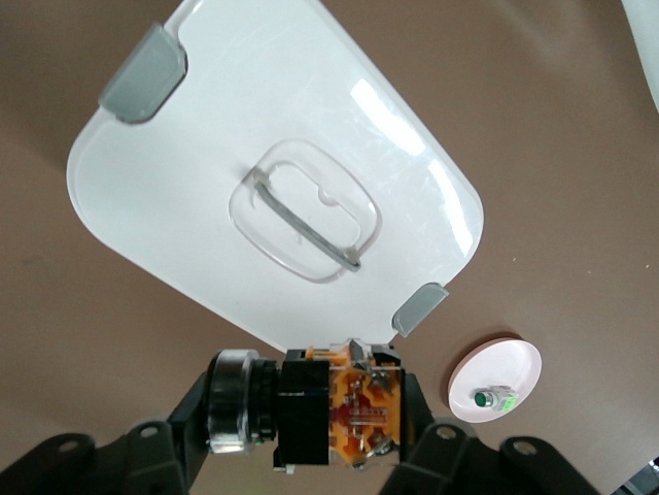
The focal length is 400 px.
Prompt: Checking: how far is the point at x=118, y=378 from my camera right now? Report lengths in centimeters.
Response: Estimated at 51.6 centimeters.

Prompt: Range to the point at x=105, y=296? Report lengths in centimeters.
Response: Roughly 46.8 centimeters from the viewpoint.

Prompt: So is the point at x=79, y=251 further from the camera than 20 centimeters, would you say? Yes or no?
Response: Yes

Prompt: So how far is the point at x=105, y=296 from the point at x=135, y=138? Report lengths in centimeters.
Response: I get 26.9 centimeters.

